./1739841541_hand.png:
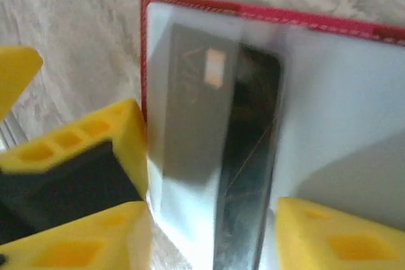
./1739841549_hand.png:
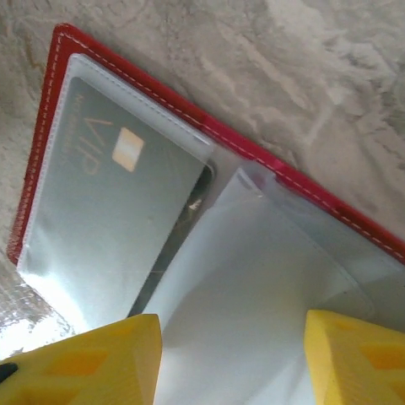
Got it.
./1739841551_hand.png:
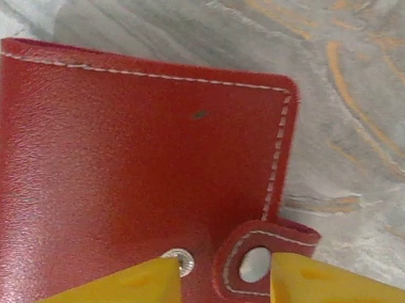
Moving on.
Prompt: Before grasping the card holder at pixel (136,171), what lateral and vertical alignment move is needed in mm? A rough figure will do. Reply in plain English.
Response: Getting the TCP in line with the card holder at pixel (136,171) takes 22mm left and 17mm up.

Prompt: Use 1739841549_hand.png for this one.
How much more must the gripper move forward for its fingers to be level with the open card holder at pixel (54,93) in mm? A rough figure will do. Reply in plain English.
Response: Measured along the approach axis, the fingertips are short of the open card holder at pixel (54,93) by 54mm.

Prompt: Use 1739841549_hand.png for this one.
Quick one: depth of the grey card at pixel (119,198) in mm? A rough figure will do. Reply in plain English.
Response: The depth of the grey card at pixel (119,198) is 117mm.

